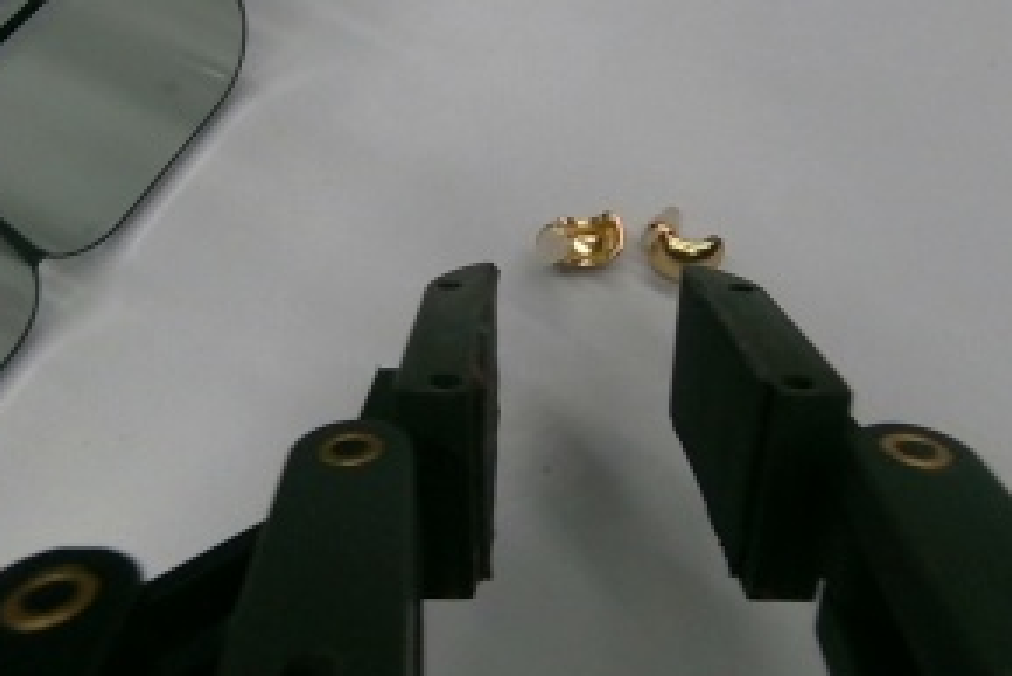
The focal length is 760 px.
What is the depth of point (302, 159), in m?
0.146
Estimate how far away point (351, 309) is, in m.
0.134
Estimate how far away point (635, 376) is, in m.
0.131
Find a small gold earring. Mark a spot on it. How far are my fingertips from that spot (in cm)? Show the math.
Where the fingertips would meet: at (584, 345), depth: about 11.2 cm
Small gold earring: at (579, 243), depth: about 13.7 cm
Ahead = object depth - fingertip depth = 13.7 - 11.2 = 2.5 cm
Right of the fingertips: about 0.1 cm
Down from the fingertips: about -1.7 cm
Distance = sqrt(ahead^2 + right^2 + down^2) = sqrt(2.5^2 + 0.1^2 + (-1.7)^2) = 3.0 cm
